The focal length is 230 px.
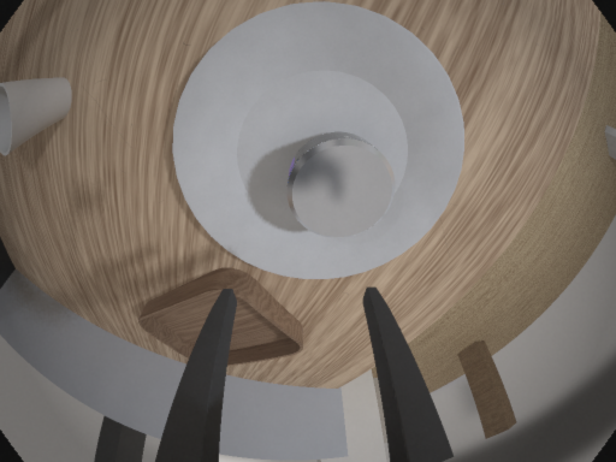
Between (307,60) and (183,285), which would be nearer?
(307,60)

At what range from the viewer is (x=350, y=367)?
1.506 feet

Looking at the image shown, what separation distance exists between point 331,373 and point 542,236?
1.970 metres

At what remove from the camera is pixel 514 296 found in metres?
1.590

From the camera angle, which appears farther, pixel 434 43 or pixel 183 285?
pixel 183 285

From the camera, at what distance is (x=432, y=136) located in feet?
0.545

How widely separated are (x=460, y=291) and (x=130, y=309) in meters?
0.597

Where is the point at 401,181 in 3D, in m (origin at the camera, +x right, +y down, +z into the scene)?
(0.088, -0.047, 0.198)

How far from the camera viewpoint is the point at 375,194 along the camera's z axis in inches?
6.58

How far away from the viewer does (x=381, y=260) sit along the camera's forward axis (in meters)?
0.239

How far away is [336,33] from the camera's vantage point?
0.119 meters

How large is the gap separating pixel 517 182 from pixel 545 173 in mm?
72

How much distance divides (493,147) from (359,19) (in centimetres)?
18.8

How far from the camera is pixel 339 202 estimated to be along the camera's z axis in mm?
171

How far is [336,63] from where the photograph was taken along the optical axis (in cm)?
13.8

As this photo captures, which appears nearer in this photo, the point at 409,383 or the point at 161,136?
the point at 409,383

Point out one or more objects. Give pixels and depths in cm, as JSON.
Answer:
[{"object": "plate", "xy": [303, 99], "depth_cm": 15.6}, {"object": "can", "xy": [339, 185], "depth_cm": 16.3}, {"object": "tray", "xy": [248, 323], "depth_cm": 32.5}]

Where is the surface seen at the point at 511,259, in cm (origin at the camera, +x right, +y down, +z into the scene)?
(157.2, 21.8, 124.9)
